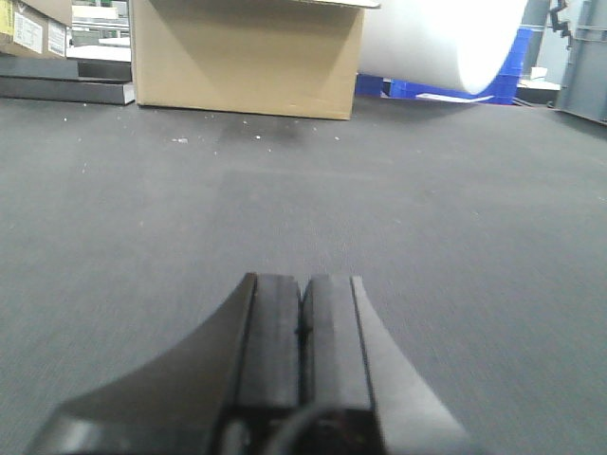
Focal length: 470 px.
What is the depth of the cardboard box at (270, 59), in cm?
91.3
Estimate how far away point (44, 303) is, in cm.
32.9
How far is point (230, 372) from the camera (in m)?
0.073
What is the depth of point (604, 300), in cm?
39.4
